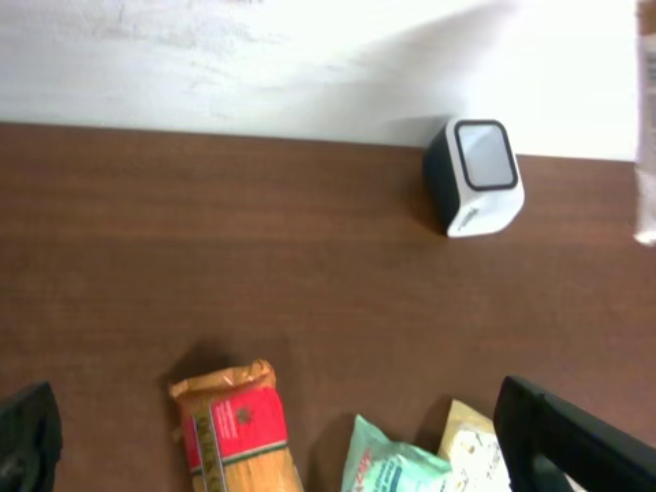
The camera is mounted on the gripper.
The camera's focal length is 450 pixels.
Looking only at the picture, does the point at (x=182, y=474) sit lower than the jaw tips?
yes
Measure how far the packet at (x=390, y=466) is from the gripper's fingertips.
312 millimetres
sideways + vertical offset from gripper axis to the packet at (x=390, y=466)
right: 89 millimetres, then down: 244 millimetres
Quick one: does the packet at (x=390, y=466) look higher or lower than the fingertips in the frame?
lower
